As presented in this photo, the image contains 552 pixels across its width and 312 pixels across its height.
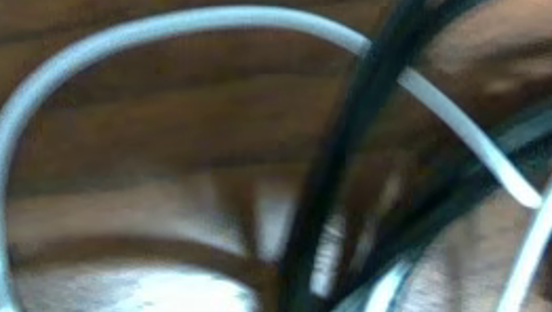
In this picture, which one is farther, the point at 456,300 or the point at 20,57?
the point at 456,300

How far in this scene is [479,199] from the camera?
122 millimetres

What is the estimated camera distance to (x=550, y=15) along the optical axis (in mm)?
125

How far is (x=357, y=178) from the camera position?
12.5cm

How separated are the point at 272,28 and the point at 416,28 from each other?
0.026 m

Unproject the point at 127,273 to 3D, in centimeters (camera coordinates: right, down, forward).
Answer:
(-2.6, 2.0, 12.0)

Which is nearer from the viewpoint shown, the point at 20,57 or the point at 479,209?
the point at 20,57

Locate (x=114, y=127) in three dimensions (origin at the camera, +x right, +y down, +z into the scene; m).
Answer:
(-0.027, -0.005, 0.114)

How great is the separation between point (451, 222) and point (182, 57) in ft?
0.181

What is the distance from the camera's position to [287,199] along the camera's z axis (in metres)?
0.123

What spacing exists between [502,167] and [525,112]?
1.4cm

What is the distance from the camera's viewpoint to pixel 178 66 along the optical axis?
11.4 cm

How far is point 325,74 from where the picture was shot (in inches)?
4.69

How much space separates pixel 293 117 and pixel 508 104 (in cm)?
4.1

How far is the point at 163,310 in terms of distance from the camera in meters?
0.122

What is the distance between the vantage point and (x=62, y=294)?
118 mm

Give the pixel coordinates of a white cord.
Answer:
[196,22]
